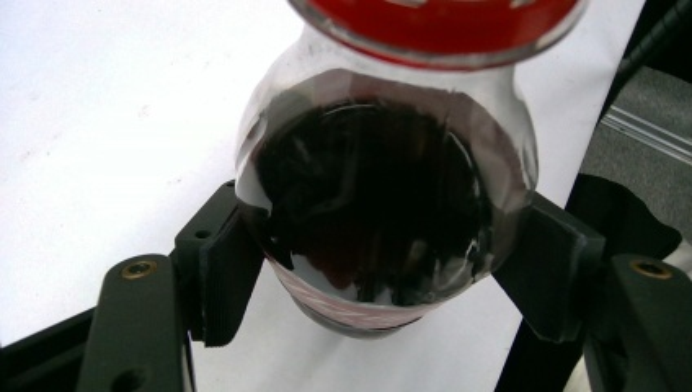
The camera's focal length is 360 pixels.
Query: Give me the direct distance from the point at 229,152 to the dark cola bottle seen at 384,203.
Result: 19.2 cm
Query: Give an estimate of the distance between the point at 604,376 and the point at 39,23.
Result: 40.3 cm
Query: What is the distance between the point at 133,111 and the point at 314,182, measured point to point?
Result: 23.7 cm
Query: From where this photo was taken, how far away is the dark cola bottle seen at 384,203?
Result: 6.8 cm
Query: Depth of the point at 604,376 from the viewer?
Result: 6.4 cm
